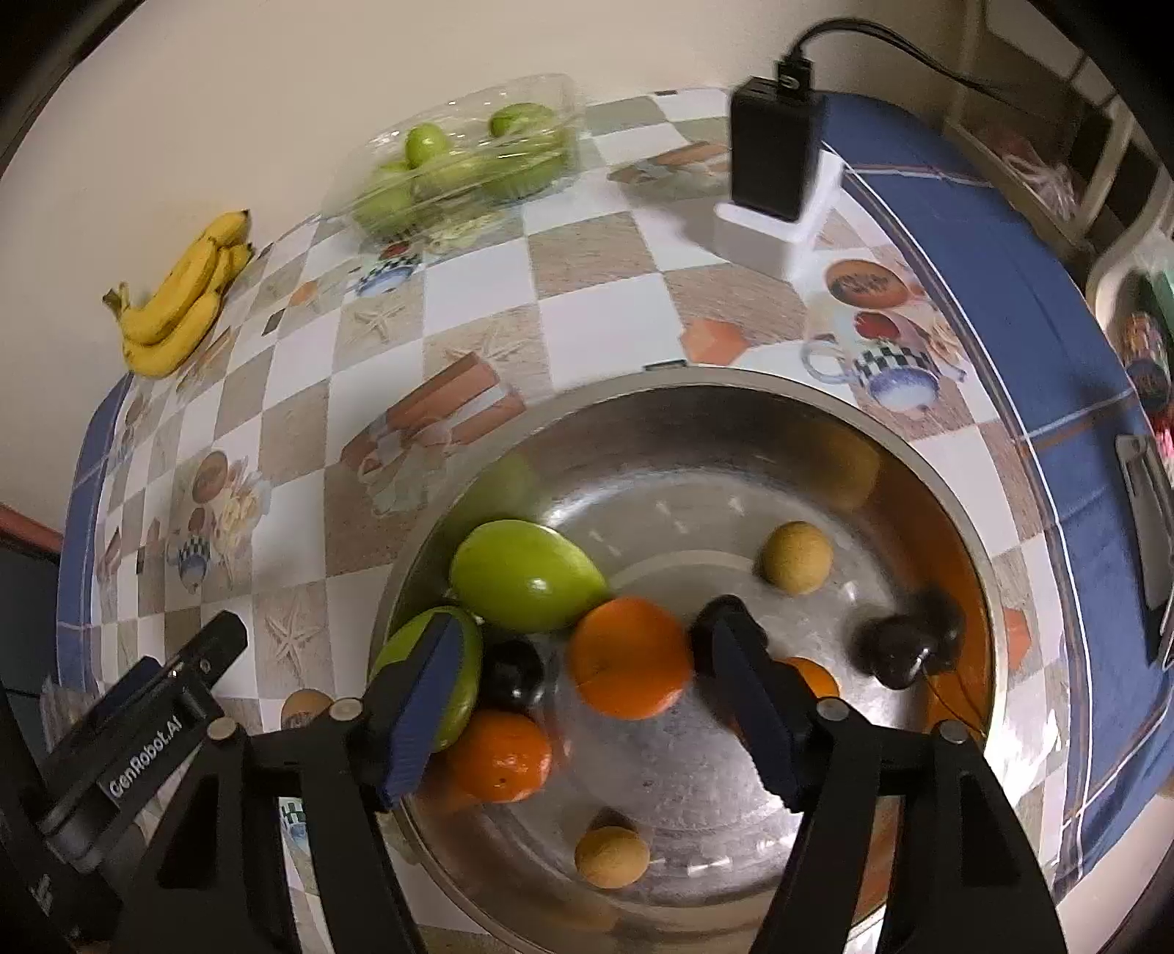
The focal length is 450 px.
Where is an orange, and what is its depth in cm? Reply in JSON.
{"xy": [632, 657], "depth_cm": 13.1}
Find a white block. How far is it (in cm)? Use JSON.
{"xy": [763, 241], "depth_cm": 18.5}
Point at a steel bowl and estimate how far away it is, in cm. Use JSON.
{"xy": [954, 514], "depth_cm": 12.1}
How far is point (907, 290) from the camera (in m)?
0.18
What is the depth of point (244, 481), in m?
0.23
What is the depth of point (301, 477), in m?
0.22
